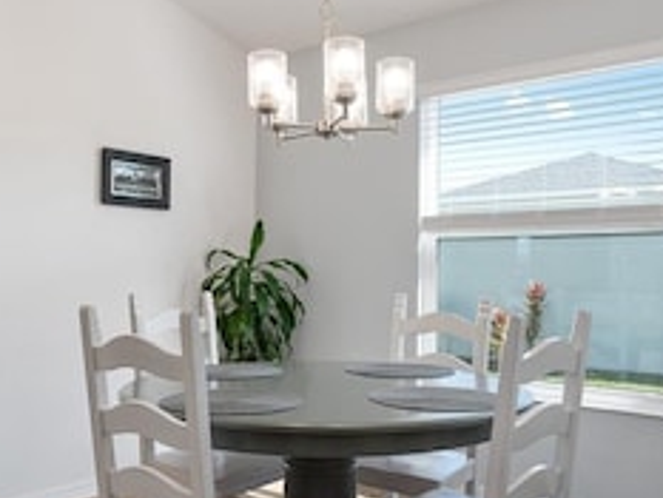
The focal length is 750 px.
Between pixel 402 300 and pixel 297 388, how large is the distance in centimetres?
88

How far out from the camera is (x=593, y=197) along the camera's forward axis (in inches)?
136

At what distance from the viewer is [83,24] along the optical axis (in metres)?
3.65

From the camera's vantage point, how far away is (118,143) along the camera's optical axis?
12.5ft

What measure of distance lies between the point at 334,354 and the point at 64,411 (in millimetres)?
1508

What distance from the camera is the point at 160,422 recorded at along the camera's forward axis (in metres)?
1.68

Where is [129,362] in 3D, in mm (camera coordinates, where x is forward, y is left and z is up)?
(1721, 481, -270)

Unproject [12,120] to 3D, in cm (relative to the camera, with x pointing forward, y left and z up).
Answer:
(329, 145, 57)

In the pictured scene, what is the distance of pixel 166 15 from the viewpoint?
163 inches

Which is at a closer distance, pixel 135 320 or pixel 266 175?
pixel 135 320

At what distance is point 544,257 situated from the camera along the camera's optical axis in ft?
11.8

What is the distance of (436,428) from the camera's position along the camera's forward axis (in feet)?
5.91

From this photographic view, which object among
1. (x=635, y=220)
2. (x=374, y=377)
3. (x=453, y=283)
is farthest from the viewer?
(x=453, y=283)

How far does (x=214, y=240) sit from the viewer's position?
4.35 m

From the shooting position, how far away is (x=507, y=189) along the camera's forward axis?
371 cm

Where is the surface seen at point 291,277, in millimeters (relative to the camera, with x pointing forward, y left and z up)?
(4417, 253, -175)

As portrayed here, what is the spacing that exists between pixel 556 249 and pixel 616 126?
598 millimetres

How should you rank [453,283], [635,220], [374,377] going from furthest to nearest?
[453,283] > [635,220] > [374,377]

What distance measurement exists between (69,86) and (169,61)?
0.71 m

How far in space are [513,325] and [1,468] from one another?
258 cm

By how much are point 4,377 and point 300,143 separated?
2.10 metres

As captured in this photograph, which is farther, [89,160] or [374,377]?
[89,160]

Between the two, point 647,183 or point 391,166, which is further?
point 391,166
